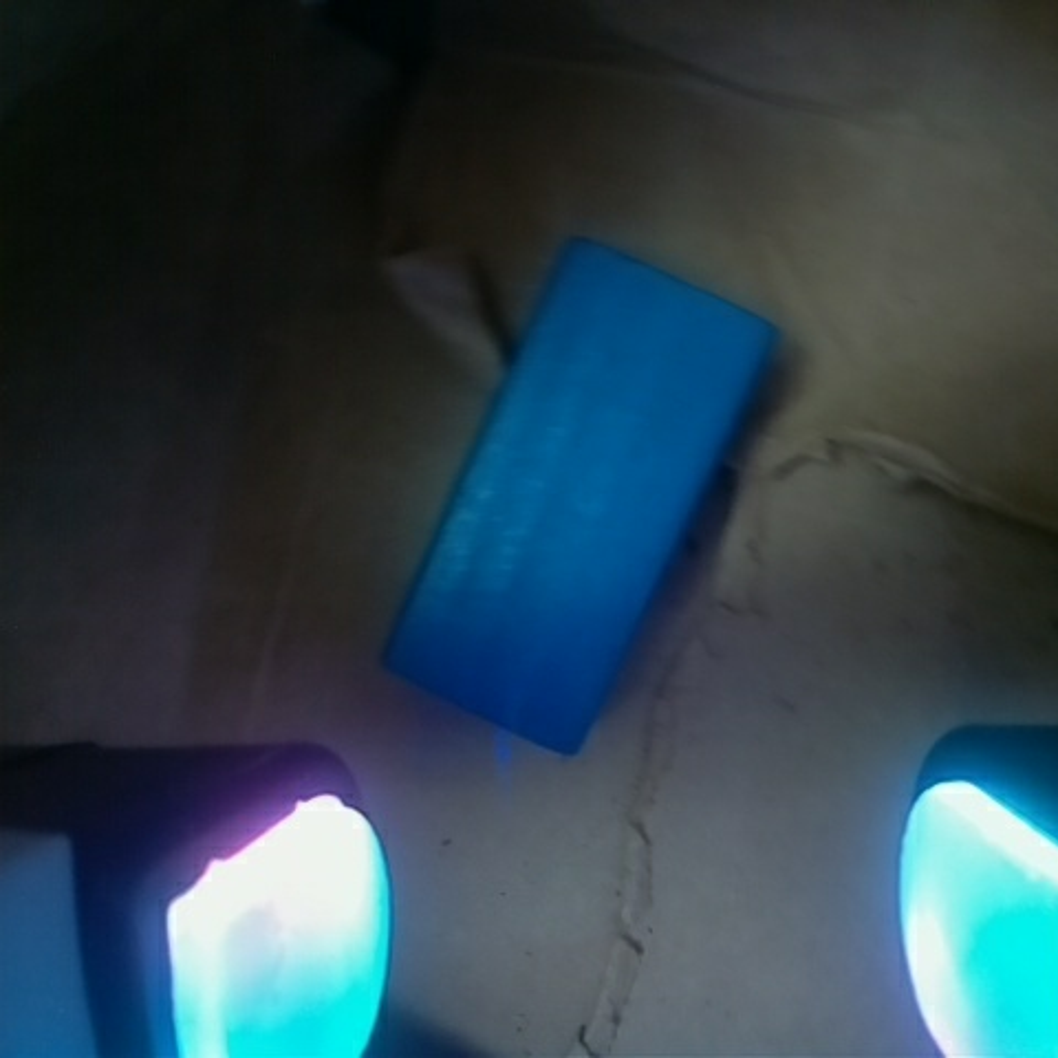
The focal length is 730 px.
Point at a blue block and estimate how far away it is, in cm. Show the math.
Pixel: (640, 369)
Endpoints: (478, 713), (678, 281)
Apparent span = sqrt((678 - 478)^2 + (713 - 281)^2) = 476 px
Actual span: about 6.4 cm
Depth = focal length * actual span / apparent span = 730 * 6.4 / 476 = 9.8 cm
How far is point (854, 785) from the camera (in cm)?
11.2
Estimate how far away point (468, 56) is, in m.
0.107
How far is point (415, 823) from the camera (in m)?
0.114
